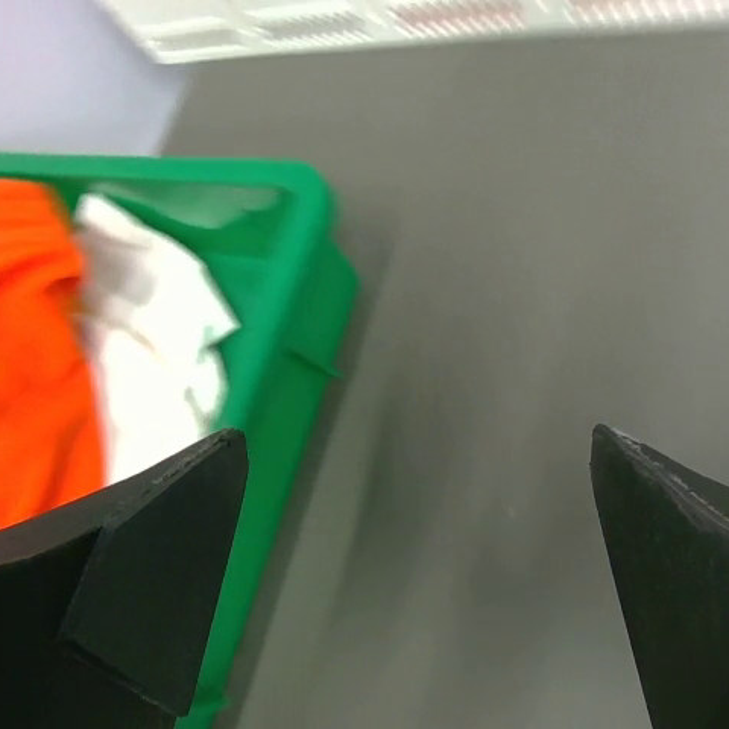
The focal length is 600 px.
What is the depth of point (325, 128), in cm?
30.2
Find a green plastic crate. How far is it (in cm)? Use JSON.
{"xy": [257, 219], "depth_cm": 24.4}
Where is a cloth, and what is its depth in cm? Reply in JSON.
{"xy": [155, 315], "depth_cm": 27.6}
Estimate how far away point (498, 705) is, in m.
0.189
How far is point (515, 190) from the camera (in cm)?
24.9
